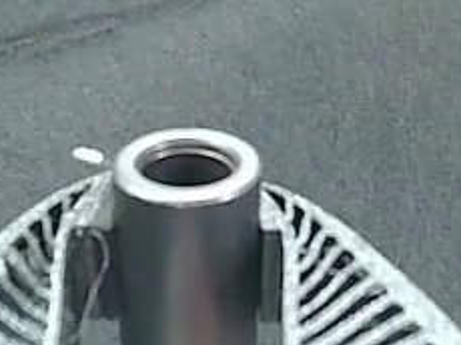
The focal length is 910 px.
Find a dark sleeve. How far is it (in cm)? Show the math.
Position in the image: (183, 287)
Opposite edges: (115, 278), (261, 278)
Size in pixels = 261 - 115 = 146 px
True size ≈ 2.0 cm
Depth = focal length × true size / size in pixels = 910 × 2.0 / 146 = 12.5 cm
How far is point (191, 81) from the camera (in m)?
0.328
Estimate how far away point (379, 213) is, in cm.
31.1
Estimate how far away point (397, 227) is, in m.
0.309
